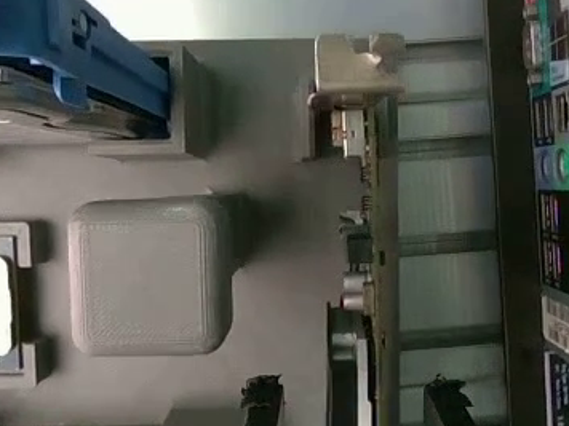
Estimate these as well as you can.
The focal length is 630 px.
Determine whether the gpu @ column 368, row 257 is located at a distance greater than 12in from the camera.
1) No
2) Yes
1) No
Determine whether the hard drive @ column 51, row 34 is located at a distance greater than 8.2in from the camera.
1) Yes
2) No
2) No
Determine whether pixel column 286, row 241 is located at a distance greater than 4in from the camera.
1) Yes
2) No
1) Yes
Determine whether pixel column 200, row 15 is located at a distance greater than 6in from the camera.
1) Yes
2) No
1) Yes
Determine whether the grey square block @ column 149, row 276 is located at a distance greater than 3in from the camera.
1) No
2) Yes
2) Yes
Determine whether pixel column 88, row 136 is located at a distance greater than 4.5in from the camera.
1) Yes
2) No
1) Yes
